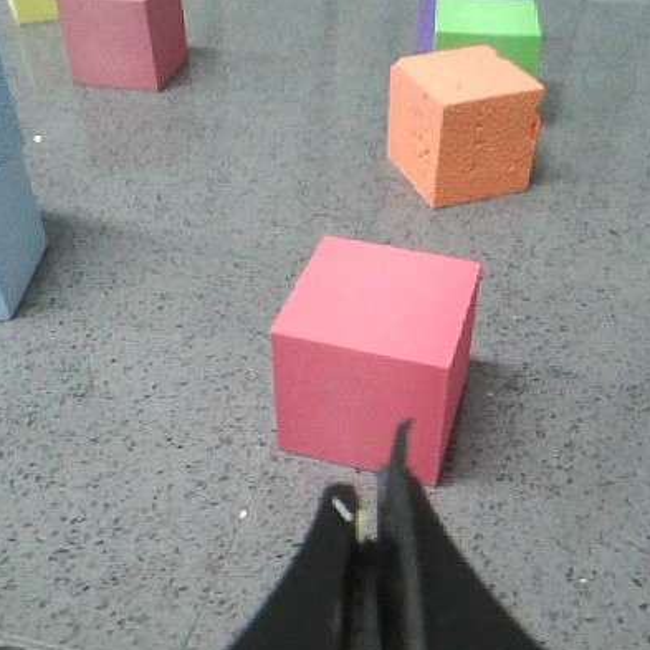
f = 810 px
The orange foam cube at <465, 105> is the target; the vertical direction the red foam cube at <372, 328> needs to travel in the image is up.
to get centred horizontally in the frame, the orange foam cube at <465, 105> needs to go left.
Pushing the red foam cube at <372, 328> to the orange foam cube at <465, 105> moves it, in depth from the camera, farther
